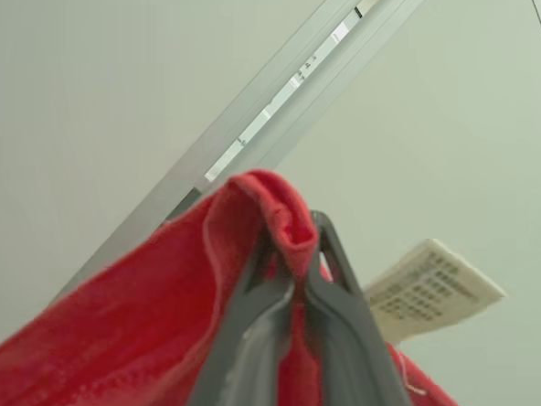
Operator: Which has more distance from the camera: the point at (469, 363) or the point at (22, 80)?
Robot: point at (469, 363)
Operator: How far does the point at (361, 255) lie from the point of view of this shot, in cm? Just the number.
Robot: 58.8
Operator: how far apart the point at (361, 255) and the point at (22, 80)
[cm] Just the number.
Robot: 42.6
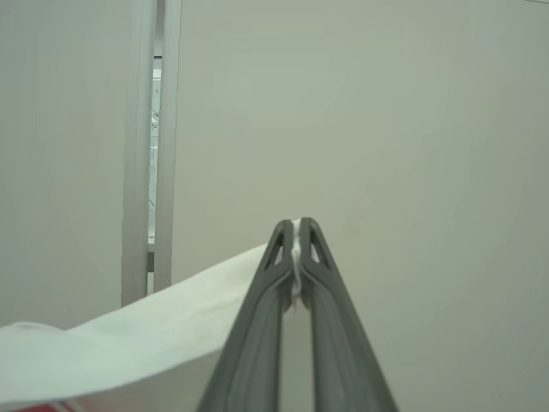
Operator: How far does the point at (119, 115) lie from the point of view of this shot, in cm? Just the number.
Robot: 54.2
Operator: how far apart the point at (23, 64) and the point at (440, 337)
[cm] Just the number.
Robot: 95.1
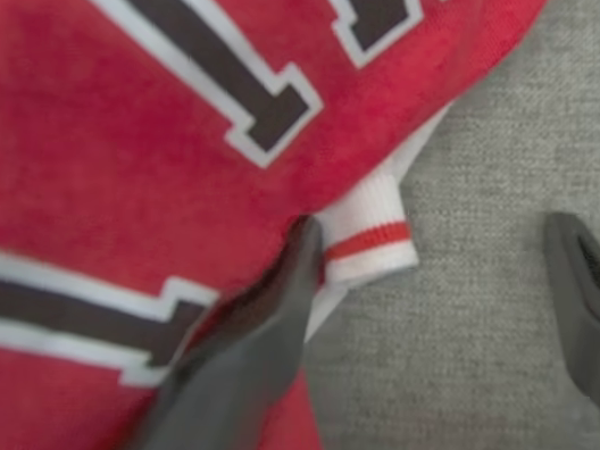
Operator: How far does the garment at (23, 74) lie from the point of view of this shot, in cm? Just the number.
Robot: 5.6
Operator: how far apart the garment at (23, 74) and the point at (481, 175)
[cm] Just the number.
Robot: 6.9
